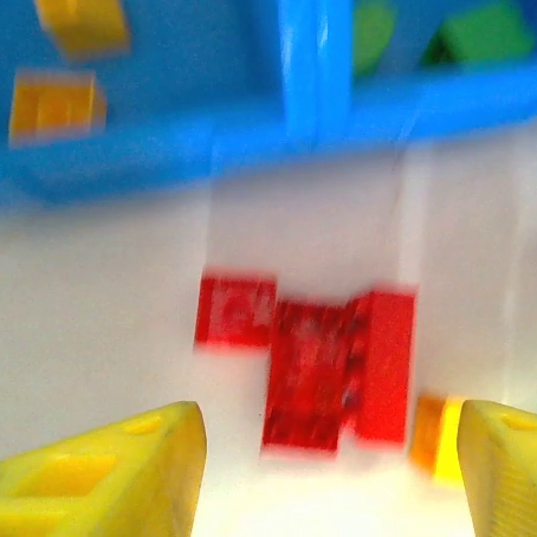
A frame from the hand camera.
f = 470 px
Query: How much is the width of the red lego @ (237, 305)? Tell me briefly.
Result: 0.031 m or so.
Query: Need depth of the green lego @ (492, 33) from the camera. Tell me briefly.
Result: 0.223 m or so.
